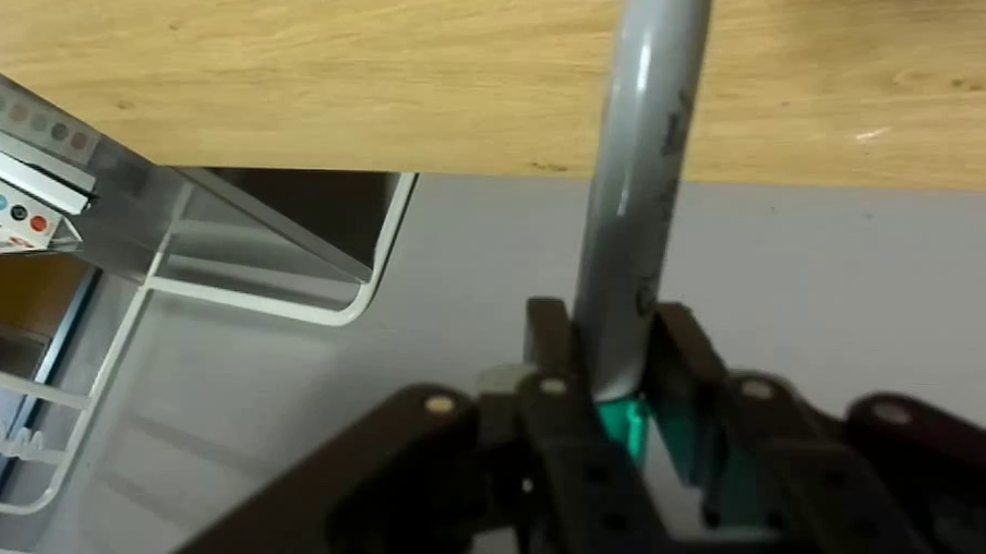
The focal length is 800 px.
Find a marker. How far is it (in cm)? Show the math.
Pixel: (652, 124)
Opposite edges: (596, 160), (679, 175)
Span in the image = √((679 − 596)² + (175 − 160)²) = 84 px
Real span ≈ 1.4 cm
Depth = focal length × real span ÷ span in the image = 800 × 1.4 ÷ 84 = 13.3 cm
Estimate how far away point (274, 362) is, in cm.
118.3
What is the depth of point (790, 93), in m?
0.357
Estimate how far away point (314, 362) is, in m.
1.132
